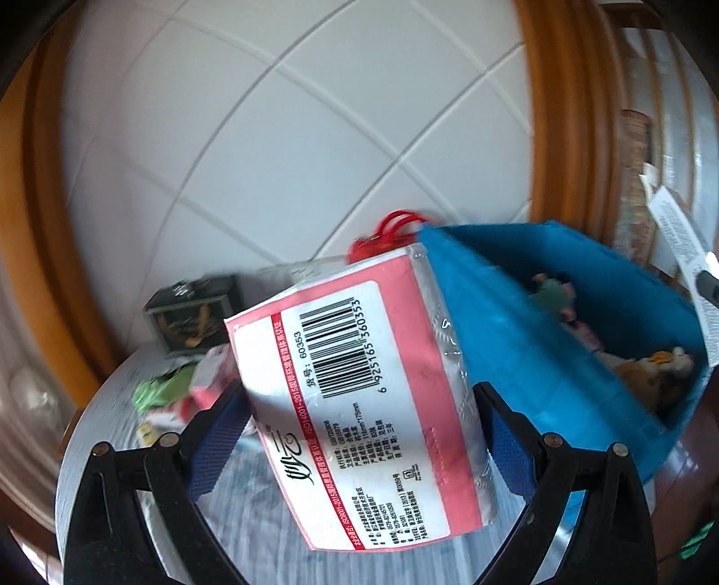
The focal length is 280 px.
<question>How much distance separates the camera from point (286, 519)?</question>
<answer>around 0.330 m</answer>
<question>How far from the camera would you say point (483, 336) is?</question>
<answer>around 0.361 m</answer>
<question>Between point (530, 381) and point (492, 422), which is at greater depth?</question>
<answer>point (530, 381)</answer>
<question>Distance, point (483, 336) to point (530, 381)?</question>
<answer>around 0.107 m</answer>
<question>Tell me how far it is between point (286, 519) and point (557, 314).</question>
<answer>around 0.635 m</answer>
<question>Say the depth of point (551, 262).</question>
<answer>around 0.590 m</answer>
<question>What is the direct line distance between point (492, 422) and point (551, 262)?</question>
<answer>around 0.698 m</answer>
